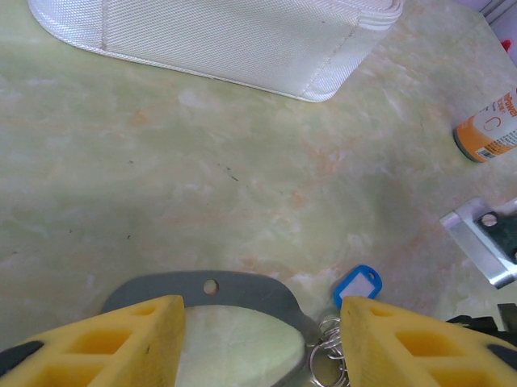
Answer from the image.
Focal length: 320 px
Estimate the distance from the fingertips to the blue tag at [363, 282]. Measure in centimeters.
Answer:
I'd put it at 15.3 cm.
